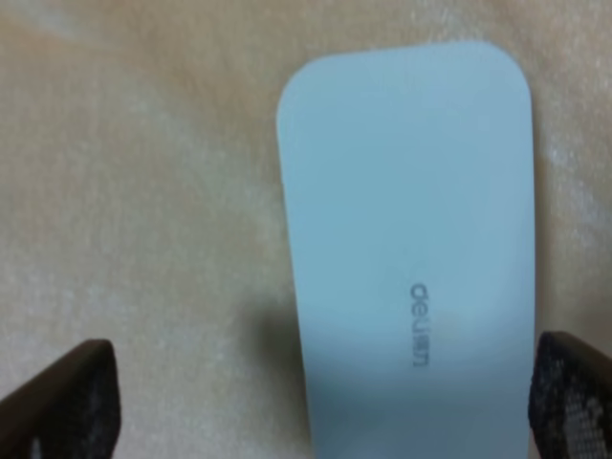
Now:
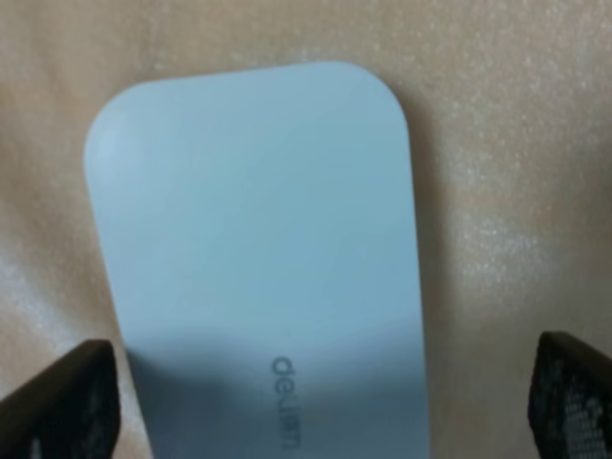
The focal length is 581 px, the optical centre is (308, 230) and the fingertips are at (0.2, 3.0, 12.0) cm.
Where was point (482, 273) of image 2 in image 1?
[570, 238]
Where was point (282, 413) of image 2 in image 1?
[415, 333]
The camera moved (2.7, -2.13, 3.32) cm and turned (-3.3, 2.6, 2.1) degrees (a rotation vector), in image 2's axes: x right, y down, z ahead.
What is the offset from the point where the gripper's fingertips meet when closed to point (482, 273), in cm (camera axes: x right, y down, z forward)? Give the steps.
Same point in image 1: (570, 238)
Lens distortion: small
Corrected for the turn = (570, 238) rotated by (3.3, -2.6, -2.1) degrees = (539, 196)
Shift in y = 196 - 273 = -77 px
Pixels from centre = 196 - 230 = -34 px
Depth = (focal length * move down - pixels from centre * move ahead) / shift = (581 * (-2.13) - (-34) * 3.32) / (-77) = (-1237.53 - (-112.88)) / (-77) = -1124.65 / (-77) = 14.6 cm
Right of the camera = (x - centre x) * depth / focal length = (482 - 308) * 14.6 / 581 = 4.4 cm
Down from the camera = (y - centre y) * depth / focal length = (273 - 230) * 14.6 / 581 = 1.1 cm
From the fingertips = (right, down, depth) - fingertips = (4.4, 1.1, 14.6) - (0.2, 3.0, 12.0) = (4.2, -1.9, 2.6) cm
Between the fingers? no
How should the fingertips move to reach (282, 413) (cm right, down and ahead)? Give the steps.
Same point in image 1: (415, 333)
Lens distortion: small
Corrected for the turn = (415, 333) rotated by (3.3, -2.6, -2.1) degrees = (390, 295)
Shift in y = 295 - 413 = -118 px
Pixels from centre = 295 - 230 = 65 px
Depth = (focal length * move down - pixels from centre * move ahead) / shift = (581 * (-2.13) - 65 * 3.32) / (-118) = (-1237.53 - 215.8) / (-118) = -1453.33 / (-118) = 12.3 cm
Right of the camera = (x - centre x) * depth / focal length = (282 - 308) * 12.3 / 581 = -0.6 cm
Down from the camera = (y - centre y) * depth / focal length = (413 - 230) * 12.3 / 581 = 3.9 cm
From the fingertips = (right, down, depth) - fingertips = (-0.6, 3.9, 12.3) - (0.2, 3.0, 12.0) = (-0.8, 0.9, 0.3) cm
Between the fingers? yes
